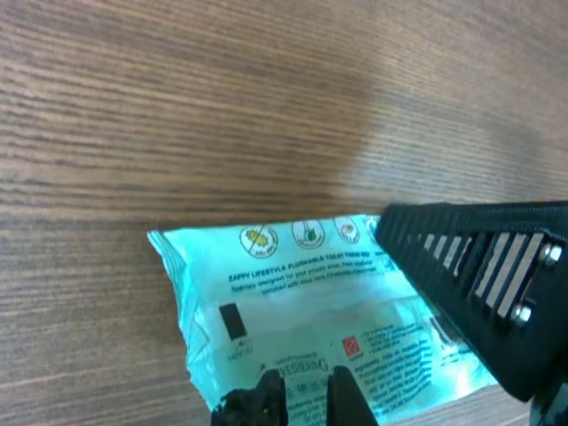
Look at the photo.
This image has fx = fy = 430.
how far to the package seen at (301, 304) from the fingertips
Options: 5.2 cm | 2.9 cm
5.2 cm

